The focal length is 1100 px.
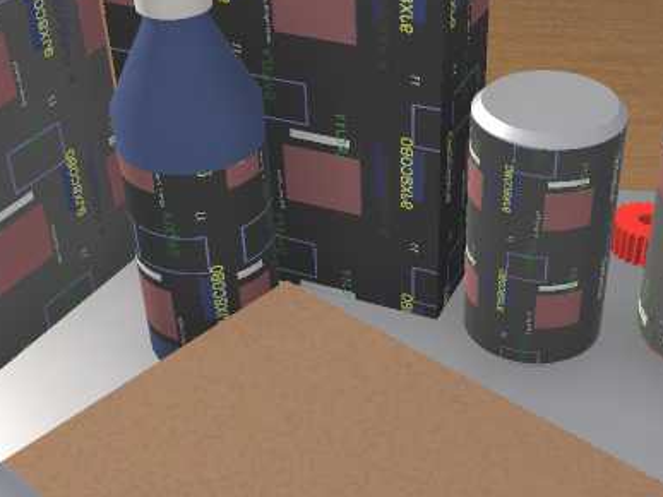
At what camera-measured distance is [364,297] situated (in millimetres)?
548

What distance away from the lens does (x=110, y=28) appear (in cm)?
52.7

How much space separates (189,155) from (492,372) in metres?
0.171

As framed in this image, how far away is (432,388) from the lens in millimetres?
439

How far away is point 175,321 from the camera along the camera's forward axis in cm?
49.5

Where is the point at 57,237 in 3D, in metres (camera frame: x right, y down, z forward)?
(-0.129, -0.005, 0.531)

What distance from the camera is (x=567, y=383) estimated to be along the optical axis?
494mm

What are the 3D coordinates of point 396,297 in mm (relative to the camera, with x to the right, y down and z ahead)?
(32, 24, 539)

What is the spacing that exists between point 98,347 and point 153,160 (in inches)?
4.84

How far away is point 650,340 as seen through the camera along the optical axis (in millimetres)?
502

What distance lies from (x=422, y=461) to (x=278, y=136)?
0.597 ft

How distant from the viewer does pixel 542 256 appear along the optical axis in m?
0.465

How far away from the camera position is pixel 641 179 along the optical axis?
2333 mm

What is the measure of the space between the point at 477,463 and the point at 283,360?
0.097 m
